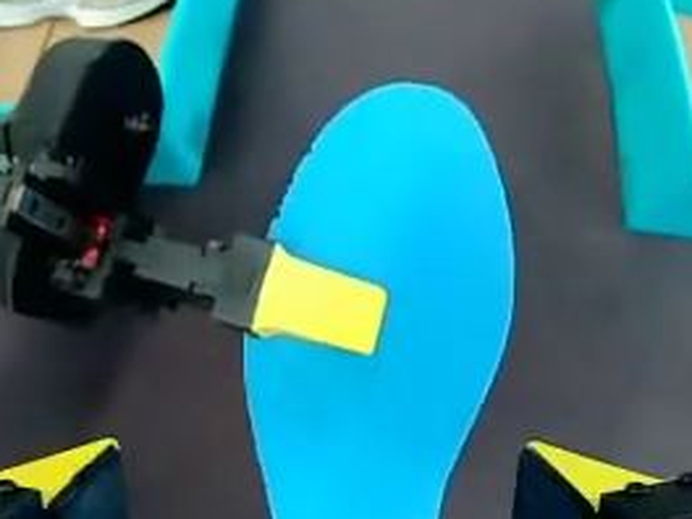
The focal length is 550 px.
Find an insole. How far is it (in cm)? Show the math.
Pixel: (378, 394)
Endpoints: (244, 358), (479, 414)
Size in pixels = sqrt((479 - 244)**2 + (414 - 358)**2) = 242 px
Actual size ~ 8.0 cm
Distance = focal length * actual size / size in pixels = 550 * 8.0 / 242 = 18.2 cm
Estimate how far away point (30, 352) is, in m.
0.463
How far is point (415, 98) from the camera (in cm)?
20.0
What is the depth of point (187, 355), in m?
0.461
